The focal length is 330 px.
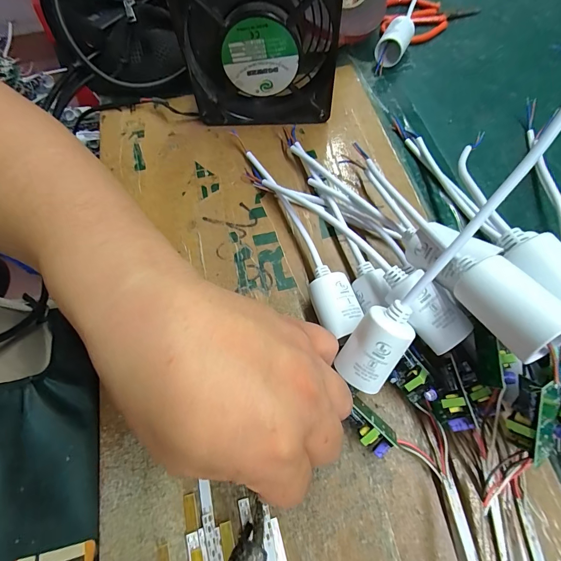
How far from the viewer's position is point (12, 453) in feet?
0.548

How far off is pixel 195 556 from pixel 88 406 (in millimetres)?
108

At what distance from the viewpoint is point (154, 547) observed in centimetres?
18.4

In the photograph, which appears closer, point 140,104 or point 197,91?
point 197,91

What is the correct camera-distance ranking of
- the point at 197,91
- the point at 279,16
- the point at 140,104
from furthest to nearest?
1. the point at 140,104
2. the point at 197,91
3. the point at 279,16

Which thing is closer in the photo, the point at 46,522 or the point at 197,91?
the point at 46,522

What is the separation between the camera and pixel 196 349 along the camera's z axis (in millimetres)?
127

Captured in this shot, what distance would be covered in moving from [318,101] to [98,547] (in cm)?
35.5

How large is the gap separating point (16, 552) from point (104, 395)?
0.269ft

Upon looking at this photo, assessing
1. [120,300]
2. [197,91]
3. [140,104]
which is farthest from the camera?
[140,104]

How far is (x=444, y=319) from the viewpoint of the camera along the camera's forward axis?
0.579 ft

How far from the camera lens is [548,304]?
0.452ft

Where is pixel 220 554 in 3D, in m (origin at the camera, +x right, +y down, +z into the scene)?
(-0.033, 0.148, 0.179)

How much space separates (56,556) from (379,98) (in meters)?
0.416

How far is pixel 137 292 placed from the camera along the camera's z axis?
0.441 feet

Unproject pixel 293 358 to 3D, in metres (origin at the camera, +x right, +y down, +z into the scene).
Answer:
(0.005, 0.033, 0.141)

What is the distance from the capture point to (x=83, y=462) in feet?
0.649

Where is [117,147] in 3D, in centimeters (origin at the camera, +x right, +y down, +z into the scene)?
(-15.2, -12.4, 31.0)

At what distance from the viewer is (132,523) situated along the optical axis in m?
0.189

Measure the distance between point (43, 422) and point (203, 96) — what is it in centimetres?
27.5

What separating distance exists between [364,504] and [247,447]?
4.42 inches

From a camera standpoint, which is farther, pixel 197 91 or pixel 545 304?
pixel 197 91

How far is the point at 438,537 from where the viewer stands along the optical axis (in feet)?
0.590
